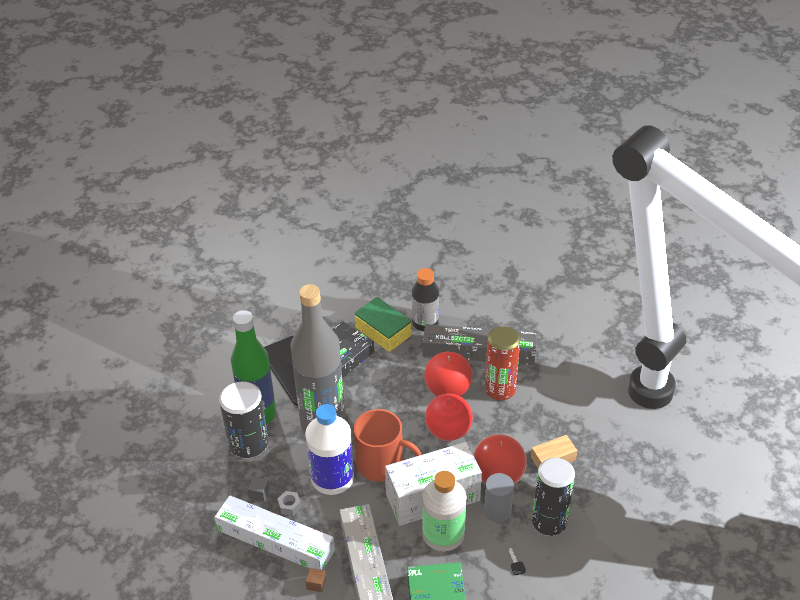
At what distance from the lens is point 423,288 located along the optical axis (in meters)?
1.916

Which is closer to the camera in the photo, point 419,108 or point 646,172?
point 646,172

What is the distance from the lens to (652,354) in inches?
69.46

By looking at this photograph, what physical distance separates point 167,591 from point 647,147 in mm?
947

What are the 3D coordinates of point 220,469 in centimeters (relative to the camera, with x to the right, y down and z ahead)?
(-28.9, 27.3, 177.1)

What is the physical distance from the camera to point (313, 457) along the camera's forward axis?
5.507 ft

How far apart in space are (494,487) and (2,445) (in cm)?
81.4

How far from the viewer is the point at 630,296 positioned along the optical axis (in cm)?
203.6

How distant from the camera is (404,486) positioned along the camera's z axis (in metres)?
1.651

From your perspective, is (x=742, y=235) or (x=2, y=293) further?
(x=2, y=293)

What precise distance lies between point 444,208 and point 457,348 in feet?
1.348

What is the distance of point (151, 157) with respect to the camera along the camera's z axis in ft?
7.731

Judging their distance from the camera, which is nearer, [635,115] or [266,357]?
[266,357]

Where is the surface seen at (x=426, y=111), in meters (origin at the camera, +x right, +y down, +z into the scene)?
(0.059, -0.422, 2.461)

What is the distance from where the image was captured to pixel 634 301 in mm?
2027

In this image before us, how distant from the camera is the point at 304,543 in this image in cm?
162.7

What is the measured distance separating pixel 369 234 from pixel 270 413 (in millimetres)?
493

